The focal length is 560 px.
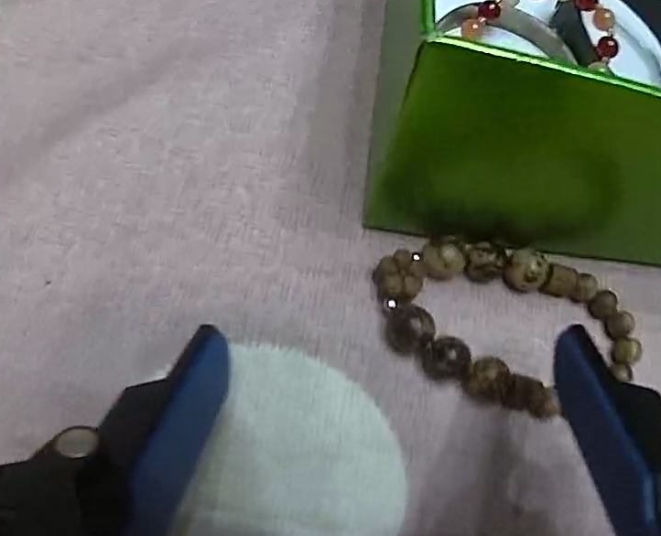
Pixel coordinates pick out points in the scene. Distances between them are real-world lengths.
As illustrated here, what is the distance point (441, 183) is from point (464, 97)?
31 millimetres

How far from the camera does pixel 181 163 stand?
0.154 m

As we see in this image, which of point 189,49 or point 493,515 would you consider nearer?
point 493,515

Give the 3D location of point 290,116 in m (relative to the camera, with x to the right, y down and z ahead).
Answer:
(-0.012, -0.045, 0.164)

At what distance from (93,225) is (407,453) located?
3.97 inches

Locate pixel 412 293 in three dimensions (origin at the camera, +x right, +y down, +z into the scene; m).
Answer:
(0.020, 0.006, 0.140)

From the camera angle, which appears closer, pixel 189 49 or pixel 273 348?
pixel 273 348

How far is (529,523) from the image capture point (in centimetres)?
12.7

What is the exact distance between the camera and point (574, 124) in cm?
9.8

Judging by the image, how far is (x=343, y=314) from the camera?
0.144 m

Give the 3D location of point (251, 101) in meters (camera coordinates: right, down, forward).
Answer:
(-0.025, -0.050, 0.165)

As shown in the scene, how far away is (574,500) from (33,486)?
4.92 inches

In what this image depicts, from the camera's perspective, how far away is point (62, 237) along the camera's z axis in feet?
0.468

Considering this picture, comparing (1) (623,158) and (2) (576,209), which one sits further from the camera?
(2) (576,209)

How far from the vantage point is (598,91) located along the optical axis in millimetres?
89

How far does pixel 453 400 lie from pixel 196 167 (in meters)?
0.094

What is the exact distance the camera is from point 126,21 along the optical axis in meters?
0.171

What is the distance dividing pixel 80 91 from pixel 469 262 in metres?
0.129

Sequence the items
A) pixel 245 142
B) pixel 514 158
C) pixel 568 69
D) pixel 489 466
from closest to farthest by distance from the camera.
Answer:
pixel 568 69
pixel 514 158
pixel 489 466
pixel 245 142

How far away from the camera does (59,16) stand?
170 mm

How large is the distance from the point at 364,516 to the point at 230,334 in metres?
0.055

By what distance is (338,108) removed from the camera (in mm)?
167

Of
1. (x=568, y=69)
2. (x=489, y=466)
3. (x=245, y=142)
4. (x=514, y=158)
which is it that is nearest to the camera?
(x=568, y=69)
